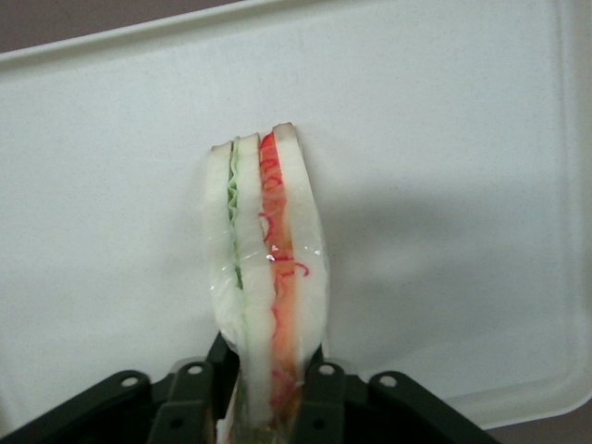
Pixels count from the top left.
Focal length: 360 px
Query: At what distance from the camera does the point at (353, 204) appear (centimeters)?
Result: 20 centimetres
Query: Please compute the straight-line distance between the point at (479, 54) and the point at (464, 65). In centimeters, please.
Result: 1 centimetre
Query: When you look at this photo, can you tell me which of the two, the point at (218, 205) or the point at (176, 75), is positioned farther away from the camera that took it?
Result: The point at (176, 75)
Query: I'd like to know the distance between the point at (249, 242) and the point at (176, 75). In centimeters, please.
Result: 11 centimetres
Query: What's the range from the camera to the point at (464, 65) (centimeters)?
Result: 19 centimetres
Query: How far are the point at (295, 25) and the point at (353, 204) from each other (centimeters)?
Result: 10 centimetres
